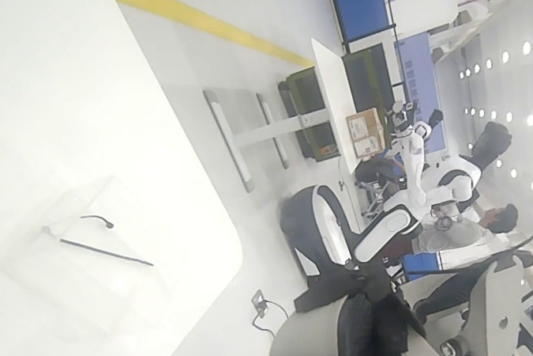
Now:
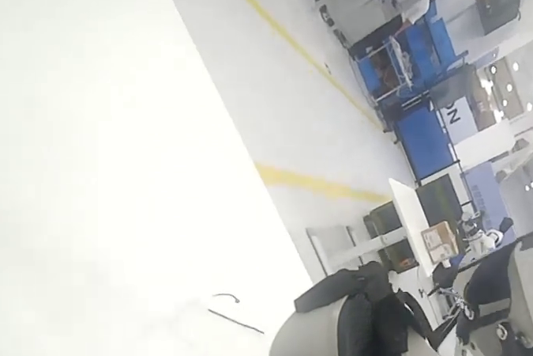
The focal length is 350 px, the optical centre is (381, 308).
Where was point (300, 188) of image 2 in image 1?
[191, 29]
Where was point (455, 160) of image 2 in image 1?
[390, 24]
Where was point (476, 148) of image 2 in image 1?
[415, 12]
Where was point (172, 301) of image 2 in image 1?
[5, 233]
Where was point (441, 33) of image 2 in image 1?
out of view
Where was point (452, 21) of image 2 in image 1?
out of view
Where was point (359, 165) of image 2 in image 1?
[272, 7]
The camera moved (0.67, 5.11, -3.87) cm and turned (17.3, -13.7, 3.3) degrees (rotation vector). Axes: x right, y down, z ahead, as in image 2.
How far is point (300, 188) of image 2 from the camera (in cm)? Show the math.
In image 1: (191, 29)
Lens distortion: small
With the camera's turn undone = (191, 29) rotated by (-17.3, 13.7, -3.3) degrees = (299, 193)
Shift in y = 193 − 188 = 5 px, too small to triangulate
Estimated depth ≈ 228.1 cm
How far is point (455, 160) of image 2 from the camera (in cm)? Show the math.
In image 1: (390, 24)
Lens distortion: small
With the camera's turn undone = (390, 24) rotated by (-17.3, 13.7, -3.3) degrees = (456, 161)
Shift in x = 456 − 455 = 1 px, too small to triangulate
Estimated depth ≈ 594.1 cm
